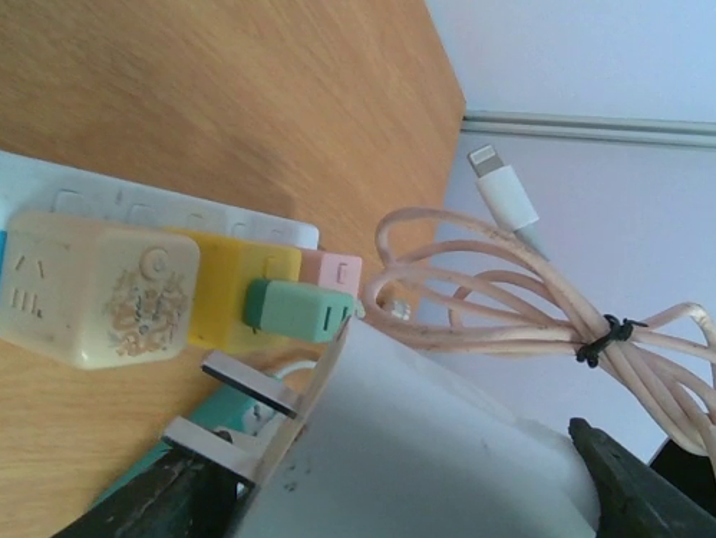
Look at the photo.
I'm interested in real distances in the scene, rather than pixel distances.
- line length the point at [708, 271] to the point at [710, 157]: 16.8 centimeters.
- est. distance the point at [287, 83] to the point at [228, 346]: 24.3 centimeters.
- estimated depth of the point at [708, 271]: 71.2 centimeters.
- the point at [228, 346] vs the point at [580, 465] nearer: The point at [580, 465].
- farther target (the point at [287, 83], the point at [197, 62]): The point at [287, 83].
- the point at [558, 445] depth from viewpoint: 8.3 centimeters.
